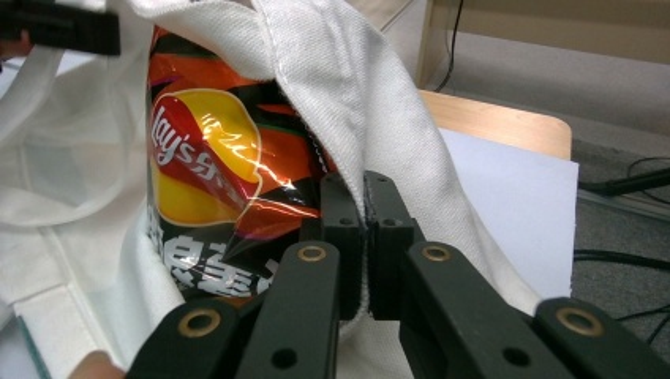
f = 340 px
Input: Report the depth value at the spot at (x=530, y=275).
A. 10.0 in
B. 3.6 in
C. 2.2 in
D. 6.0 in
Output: A.
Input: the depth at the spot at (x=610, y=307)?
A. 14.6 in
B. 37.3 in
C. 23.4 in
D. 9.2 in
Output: B.
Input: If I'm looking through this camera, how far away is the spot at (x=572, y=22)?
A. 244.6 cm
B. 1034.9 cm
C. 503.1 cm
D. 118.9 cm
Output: D.
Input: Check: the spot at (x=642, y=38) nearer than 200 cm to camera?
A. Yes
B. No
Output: A.
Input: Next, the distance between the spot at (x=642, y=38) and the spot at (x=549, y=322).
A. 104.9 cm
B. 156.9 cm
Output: B.
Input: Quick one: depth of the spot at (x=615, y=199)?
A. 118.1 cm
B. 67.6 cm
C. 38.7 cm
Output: A.
